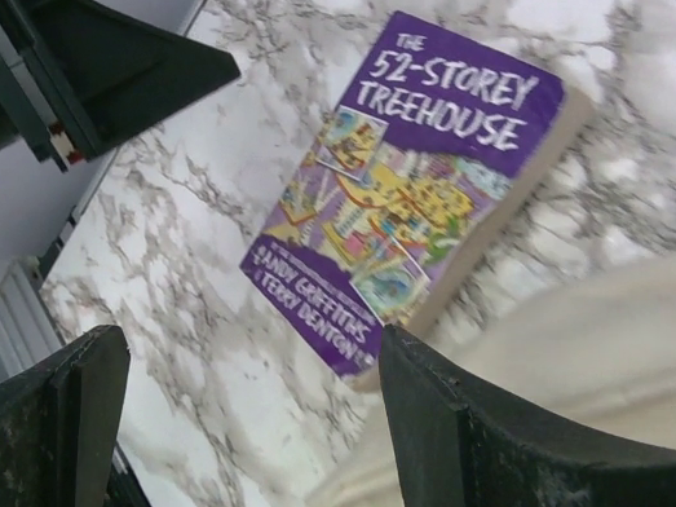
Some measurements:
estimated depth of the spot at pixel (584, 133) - 312 millimetres.
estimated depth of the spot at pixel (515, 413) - 89 millimetres.
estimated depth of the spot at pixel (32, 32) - 203 millimetres.
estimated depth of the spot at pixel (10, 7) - 200 millimetres.
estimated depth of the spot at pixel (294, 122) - 410 millimetres.
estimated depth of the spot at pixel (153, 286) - 467 millimetres.
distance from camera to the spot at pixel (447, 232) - 311 millimetres.
